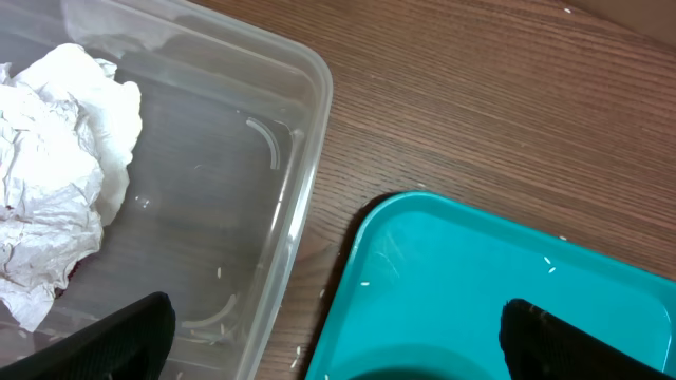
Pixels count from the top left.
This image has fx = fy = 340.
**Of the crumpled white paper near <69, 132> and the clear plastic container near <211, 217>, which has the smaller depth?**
the crumpled white paper

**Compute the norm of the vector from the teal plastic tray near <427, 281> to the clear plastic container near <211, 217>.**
0.164m

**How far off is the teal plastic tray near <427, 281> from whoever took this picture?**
0.258m

